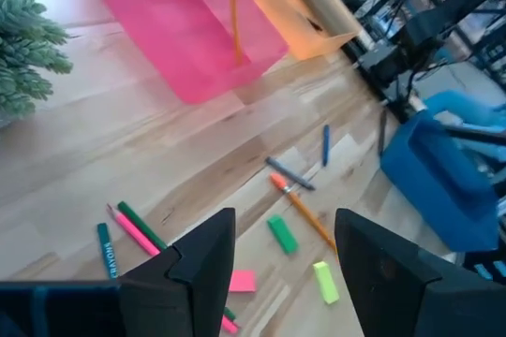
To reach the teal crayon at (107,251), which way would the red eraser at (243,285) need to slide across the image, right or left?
Left.
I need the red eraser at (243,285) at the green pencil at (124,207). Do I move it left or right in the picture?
Left.
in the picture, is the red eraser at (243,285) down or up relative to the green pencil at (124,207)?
Down.
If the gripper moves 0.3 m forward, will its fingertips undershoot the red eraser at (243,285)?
No.
